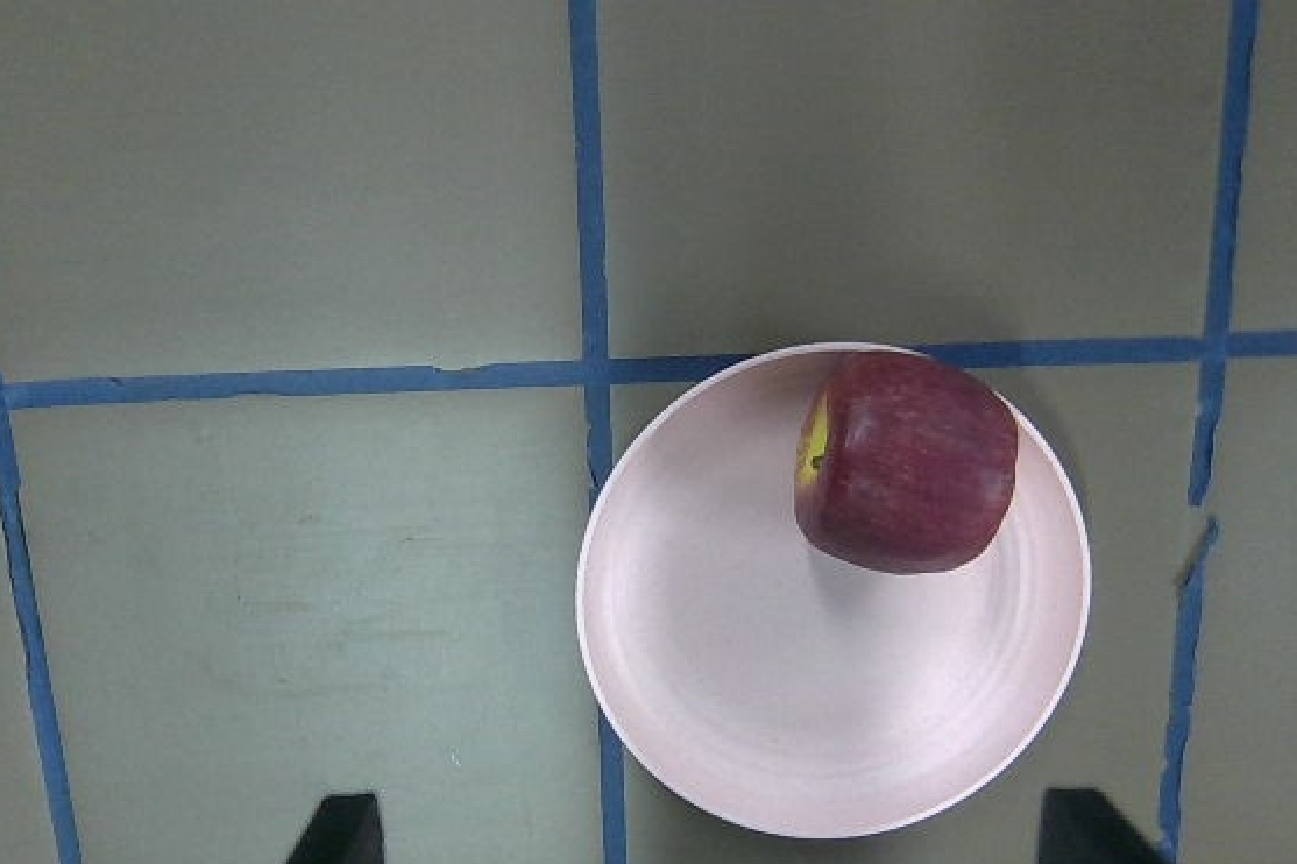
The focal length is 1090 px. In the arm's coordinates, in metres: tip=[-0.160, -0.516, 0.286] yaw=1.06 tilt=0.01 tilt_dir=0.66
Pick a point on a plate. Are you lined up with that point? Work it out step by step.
Plate: pixel (813, 697)
Where the gripper would land: (666, 506)
Error right in the picture ≈ 0.060 m
Error up in the picture ≈ -0.083 m
Picture right, in the arm's axes = (cos(yaw), sin(yaw)) = (cos(1.06), sin(1.06)) = (0.489, 0.872)
Picture up, in the arm's axes = (-sin(yaw), cos(yaw)) = (-0.872, 0.489)
Move = error right × picture right + error up × picture up = 0.060 × (0.489, 0.872) + (-0.083) × (-0.872, 0.489) = (0.102, 0.012) m
New position = tip + move = (-0.160, -0.516) + (0.102, 0.012) = (-0.058, -0.504) m
Distance to move = √(0.102² + 0.012²) = 0.103 m
Lined up (within 0.02 m)? 0.103 ≥ 0.02, so no
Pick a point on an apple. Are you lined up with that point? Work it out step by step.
Apple: pixel (906, 452)
Where the gripper would land: (666, 506)
Error right in the picture ≈ 0.078 m
Error up in the picture ≈ 0.027 m
Picture right, in the arm's axes = (cos(yaw), sin(yaw)) = (cos(1.06), sin(1.06)) = (0.489, 0.872)
Picture up, in the arm's axes = (-sin(yaw), cos(yaw)) = (-0.872, 0.489)
Move = error right × picture right + error up × picture up = 0.078 × (0.489, 0.872) + 0.027 × (-0.872, 0.489) = (0.015, 0.081) m
New position = tip + move = (-0.160, -0.516) + (0.015, 0.081) = (-0.145, -0.435) m
Distance to move = √(0.015² + 0.081²) = 0.082 m
Lined up (within 0.02 m)? 0.082 ≥ 0.02, so no
